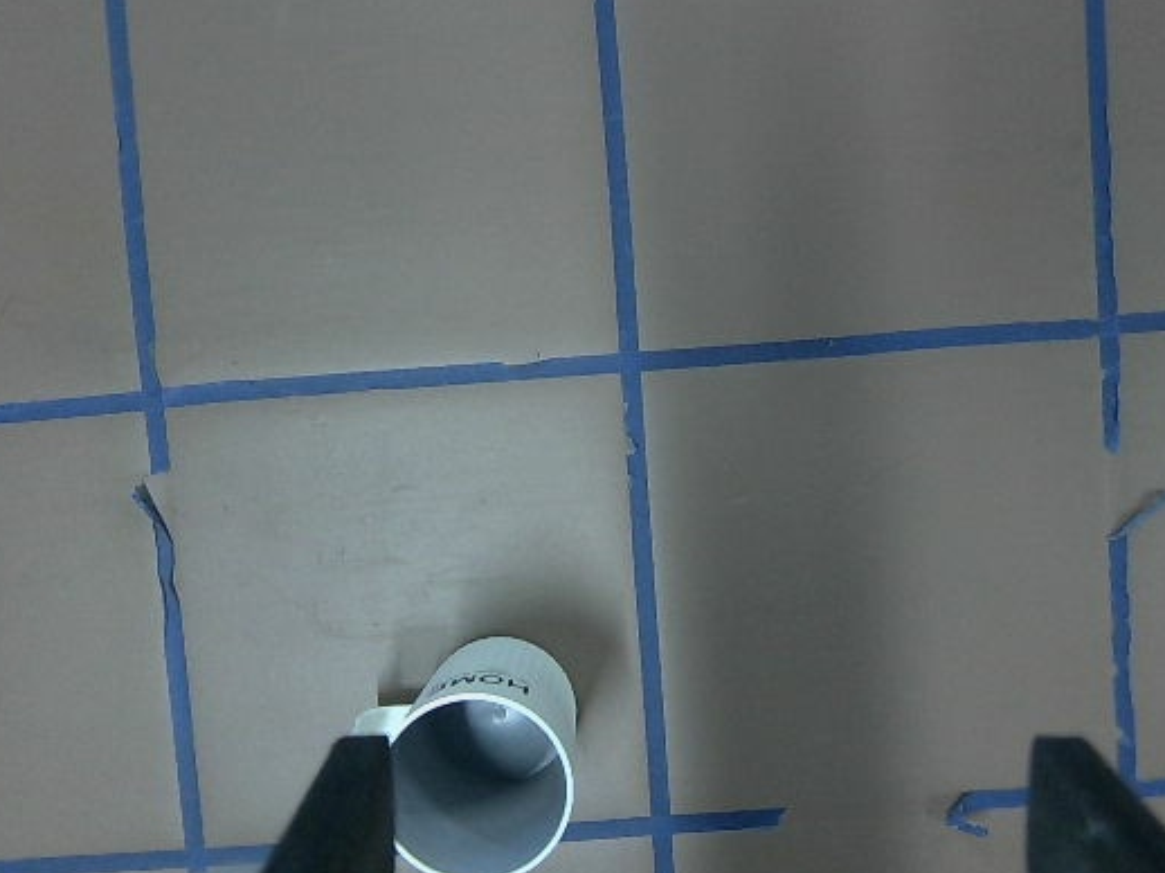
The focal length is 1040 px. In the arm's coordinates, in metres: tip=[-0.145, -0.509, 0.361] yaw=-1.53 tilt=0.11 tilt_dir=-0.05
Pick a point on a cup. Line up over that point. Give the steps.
Cup: at (484, 788)
Spot straight below the gripper: (646, 498)
Offset right in the picture ≈ -0.084 m
Offset up in the picture ≈ -0.142 m
Picture right, in the arm's axes = (cos(yaw), sin(yaw)) = (cos(-1.53), sin(-1.53)) = (0.041, -0.999)
Picture up, in the arm's axes = (-sin(yaw), cos(yaw)) = (0.999, 0.041)
Move = offset right × picture right + offset up × picture up = -0.084 × (0.041, -0.999) + (-0.142) × (0.999, 0.041) = (-0.145, 0.078) m
Target = tip + move = (-0.145, -0.509) + (-0.145, 0.078) = (-0.290, -0.431) m
Distance to move = √((-0.145)² + 0.078²) = 0.165 m
Lined up to begin with (within 0.02 m)? 0.165 ≥ 0.02, so no
